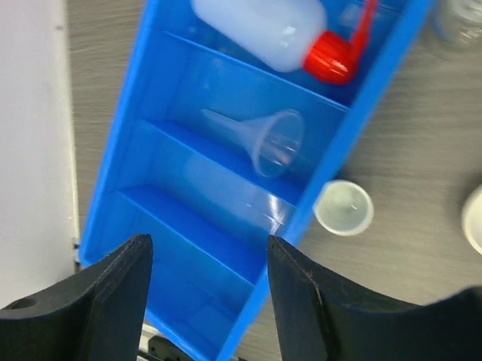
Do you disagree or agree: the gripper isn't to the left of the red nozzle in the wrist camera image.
disagree
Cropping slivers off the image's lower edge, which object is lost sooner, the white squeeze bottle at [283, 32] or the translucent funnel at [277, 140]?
the translucent funnel
